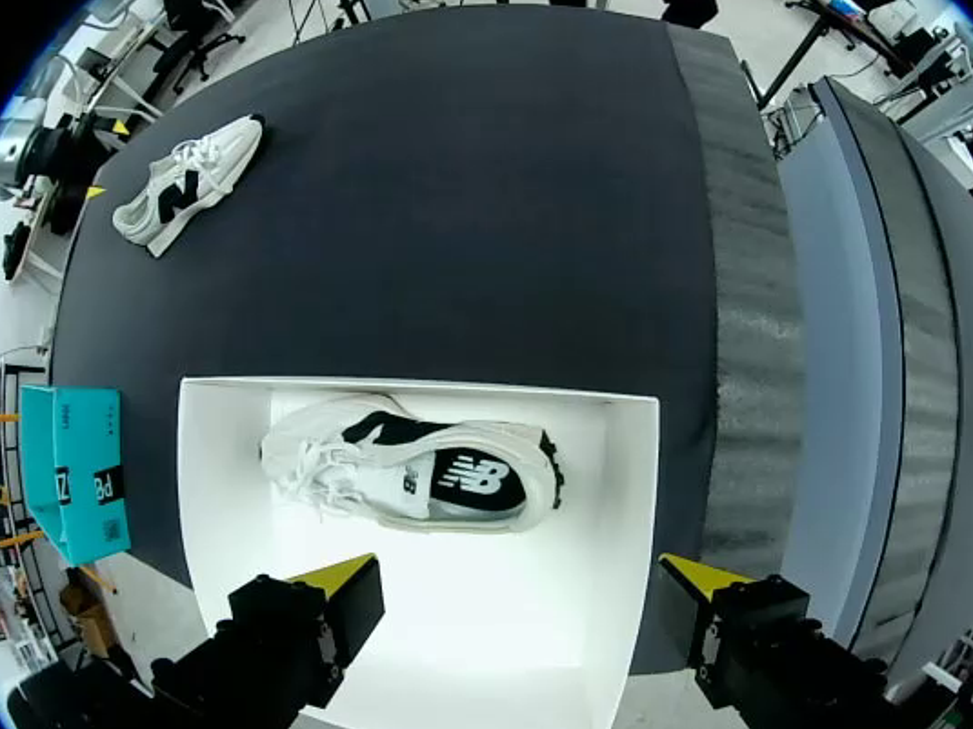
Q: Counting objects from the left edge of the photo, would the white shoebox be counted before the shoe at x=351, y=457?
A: no
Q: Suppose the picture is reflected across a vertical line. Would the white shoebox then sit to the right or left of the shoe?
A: left
